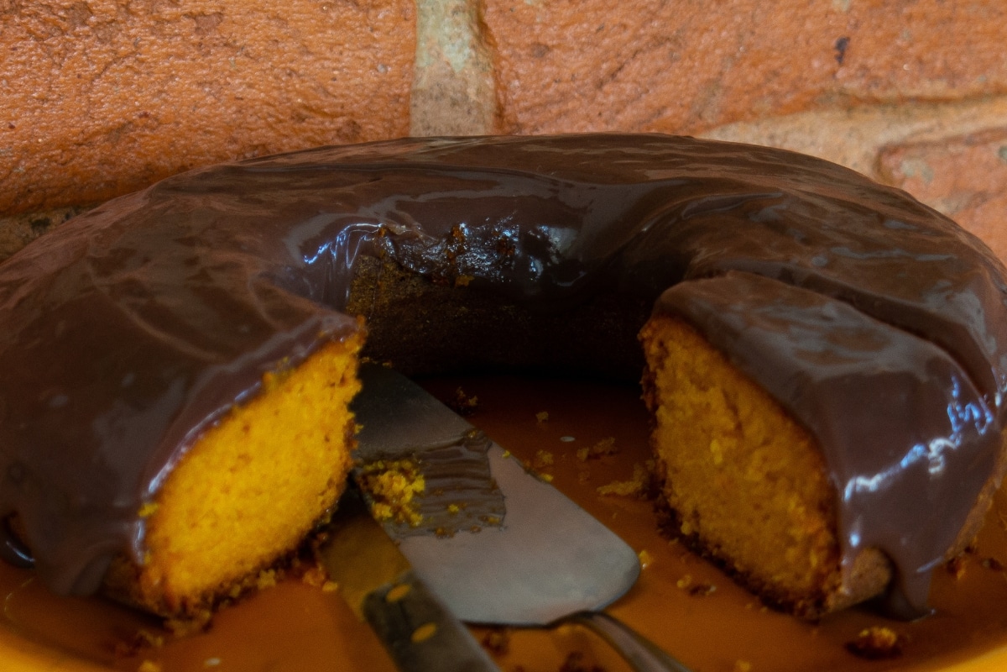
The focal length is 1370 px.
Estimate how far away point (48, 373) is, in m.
0.333
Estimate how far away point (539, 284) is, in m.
0.415
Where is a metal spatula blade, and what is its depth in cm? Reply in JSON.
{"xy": [488, 530], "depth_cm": 36.0}
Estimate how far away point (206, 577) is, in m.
0.343
